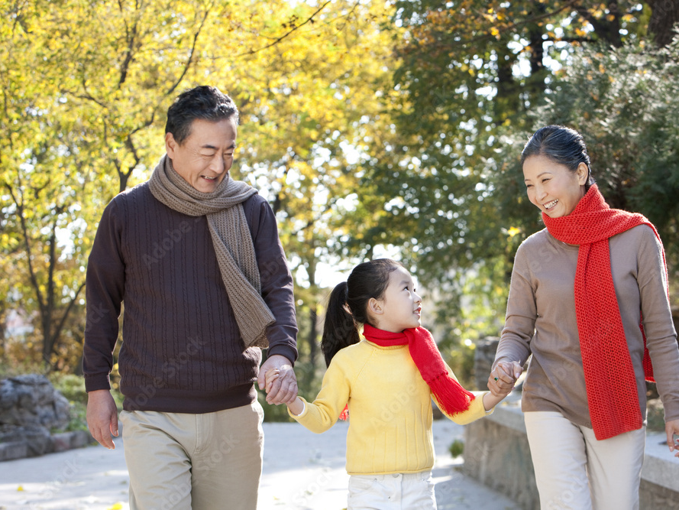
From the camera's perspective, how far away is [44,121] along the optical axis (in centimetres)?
997

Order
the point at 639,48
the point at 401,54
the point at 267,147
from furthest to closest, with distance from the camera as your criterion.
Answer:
the point at 267,147 > the point at 401,54 > the point at 639,48

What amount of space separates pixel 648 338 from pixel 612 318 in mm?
165

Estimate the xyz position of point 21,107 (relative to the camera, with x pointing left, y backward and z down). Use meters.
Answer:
(3.73, -9.15, -1.73)

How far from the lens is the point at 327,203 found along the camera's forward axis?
18.4m

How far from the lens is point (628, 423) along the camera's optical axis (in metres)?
2.76

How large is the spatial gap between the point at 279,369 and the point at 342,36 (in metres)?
11.0

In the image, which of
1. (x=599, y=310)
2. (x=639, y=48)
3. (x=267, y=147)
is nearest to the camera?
(x=599, y=310)

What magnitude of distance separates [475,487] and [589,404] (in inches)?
179

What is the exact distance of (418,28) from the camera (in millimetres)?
8875

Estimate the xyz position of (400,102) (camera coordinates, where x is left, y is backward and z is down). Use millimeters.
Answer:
(-922, -11672, -2292)

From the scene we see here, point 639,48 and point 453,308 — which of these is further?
point 453,308

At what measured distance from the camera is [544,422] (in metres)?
2.89

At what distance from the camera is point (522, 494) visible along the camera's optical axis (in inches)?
240

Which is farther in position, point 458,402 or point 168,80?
point 168,80

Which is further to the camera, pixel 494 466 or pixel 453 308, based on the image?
pixel 453 308

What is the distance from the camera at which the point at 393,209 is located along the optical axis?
12595 millimetres

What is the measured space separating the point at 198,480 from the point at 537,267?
1526mm

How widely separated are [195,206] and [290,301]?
0.51 m

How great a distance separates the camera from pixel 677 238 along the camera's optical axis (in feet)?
20.5

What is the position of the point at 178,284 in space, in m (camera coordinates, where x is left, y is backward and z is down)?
(0.60, -2.90, 0.11)

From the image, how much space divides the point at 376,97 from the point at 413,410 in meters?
11.1

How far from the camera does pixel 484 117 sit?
11.3m
